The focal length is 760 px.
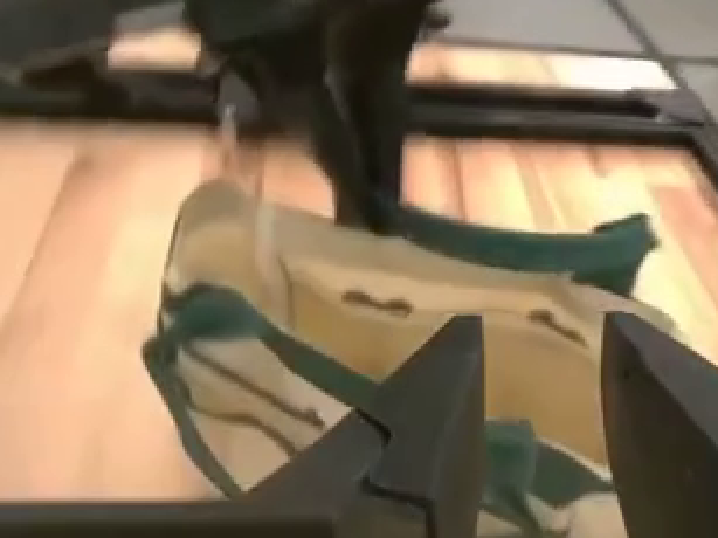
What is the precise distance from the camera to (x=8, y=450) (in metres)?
0.400

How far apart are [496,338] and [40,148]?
0.439 meters

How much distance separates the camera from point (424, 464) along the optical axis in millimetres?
64

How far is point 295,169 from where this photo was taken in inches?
23.18

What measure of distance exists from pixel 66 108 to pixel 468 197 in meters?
0.321

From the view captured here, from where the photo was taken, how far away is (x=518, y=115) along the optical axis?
0.658 metres

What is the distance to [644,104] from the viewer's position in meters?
0.693

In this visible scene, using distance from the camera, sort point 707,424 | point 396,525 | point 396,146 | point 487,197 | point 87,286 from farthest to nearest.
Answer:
point 487,197 > point 87,286 > point 396,146 > point 707,424 > point 396,525

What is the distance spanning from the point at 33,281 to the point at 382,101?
0.320 meters

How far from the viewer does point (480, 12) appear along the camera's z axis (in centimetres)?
301.3

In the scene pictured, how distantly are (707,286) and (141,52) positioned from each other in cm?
51.1

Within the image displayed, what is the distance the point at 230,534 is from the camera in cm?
3.7

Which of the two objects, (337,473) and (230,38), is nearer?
(337,473)

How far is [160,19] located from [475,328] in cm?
16.2

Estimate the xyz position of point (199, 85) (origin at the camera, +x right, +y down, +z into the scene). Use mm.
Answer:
(-128, -152, 641)

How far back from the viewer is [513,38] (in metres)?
2.862

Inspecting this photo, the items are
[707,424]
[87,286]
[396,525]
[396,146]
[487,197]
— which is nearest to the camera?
[396,525]

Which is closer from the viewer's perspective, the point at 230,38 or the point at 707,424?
the point at 707,424

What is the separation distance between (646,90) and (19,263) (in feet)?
1.843

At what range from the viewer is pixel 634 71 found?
2.519ft

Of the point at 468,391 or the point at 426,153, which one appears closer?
the point at 468,391

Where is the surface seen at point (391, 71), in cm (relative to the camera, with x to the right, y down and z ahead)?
(1.1, -6.3, 24.0)

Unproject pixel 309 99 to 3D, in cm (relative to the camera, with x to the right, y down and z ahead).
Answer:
(-1.5, -5.4, 24.1)
